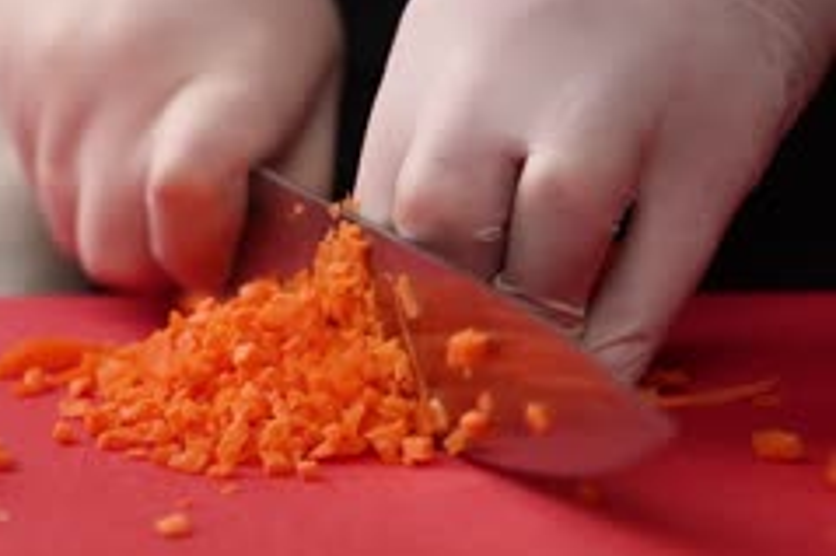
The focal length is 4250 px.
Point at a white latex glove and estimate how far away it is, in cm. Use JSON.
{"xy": [152, 8], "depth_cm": 112.8}
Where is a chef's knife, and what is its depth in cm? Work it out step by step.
Location: (512, 365)
Opposite edges: (250, 194), (638, 459)
Span in pixels = sqrt((638 - 250)^2 + (459 - 194)^2) = 470 px
Real span ≈ 10.3 cm
Depth = focal length * real span / span in pixels = 4250 * 10.3 / 470 = 93.1 cm
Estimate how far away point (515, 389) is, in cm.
92.8
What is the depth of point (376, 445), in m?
0.950
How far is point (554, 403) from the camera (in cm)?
91.3
